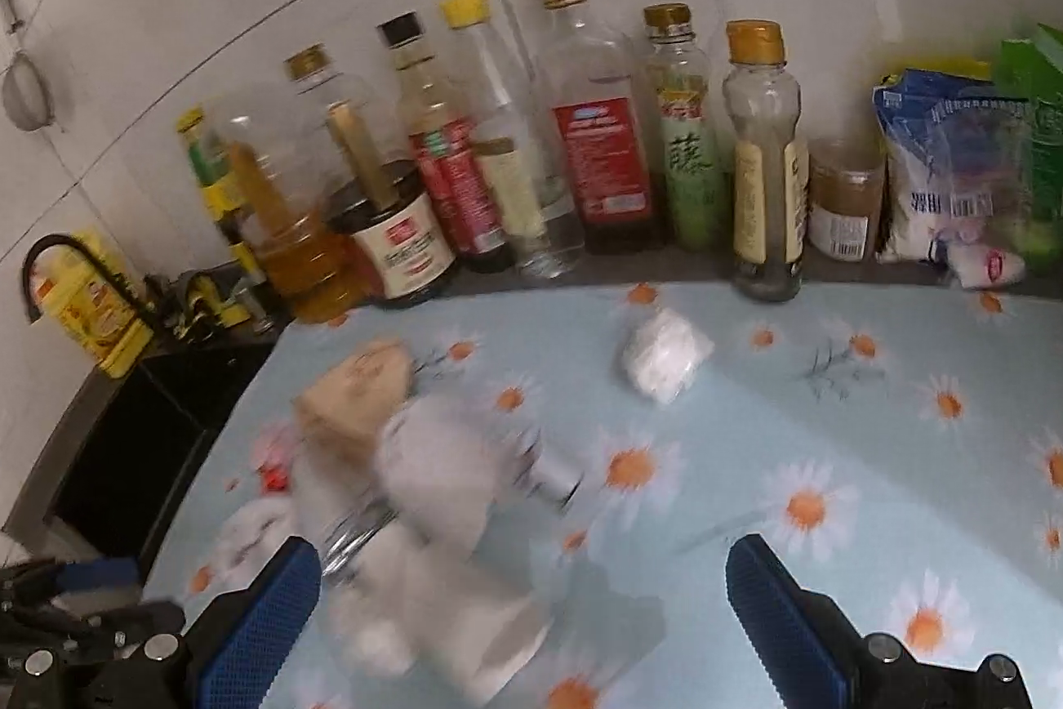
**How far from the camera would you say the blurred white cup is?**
Depth: 19.1 centimeters.

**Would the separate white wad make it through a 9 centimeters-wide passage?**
yep

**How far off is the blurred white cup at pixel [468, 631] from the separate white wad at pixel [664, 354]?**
Straight line: 19.1 centimeters.

